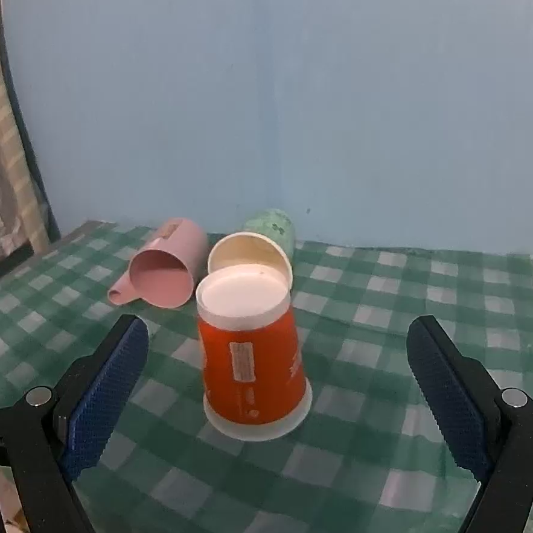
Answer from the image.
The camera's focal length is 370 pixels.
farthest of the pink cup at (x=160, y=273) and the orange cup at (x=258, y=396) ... pink cup
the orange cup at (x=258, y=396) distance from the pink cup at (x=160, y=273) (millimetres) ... 230
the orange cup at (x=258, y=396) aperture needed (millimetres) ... 62
